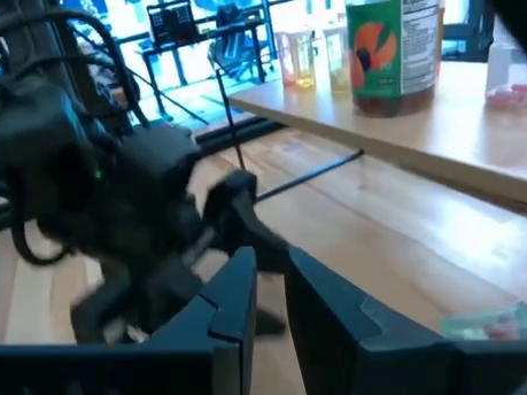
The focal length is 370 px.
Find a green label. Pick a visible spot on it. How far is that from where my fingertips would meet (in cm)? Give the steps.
Where the fingertips would meet: at (277, 266), depth ~ 10.9 cm
Green label: at (374, 18), depth ~ 25.3 cm
Ahead = object depth - fingertip depth = 25.3 - 10.9 = 14.4 cm
Right of the fingertips ~ 8.1 cm
Down from the fingertips ~ -14.5 cm
Distance = sqrt(ahead**2 + right**2 + down**2) = sqrt(14.4**2 + 8.1**2 + (-14.5)**2) = 22.0 cm
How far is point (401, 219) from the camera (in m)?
0.41
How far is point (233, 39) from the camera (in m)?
4.53
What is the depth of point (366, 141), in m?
0.26
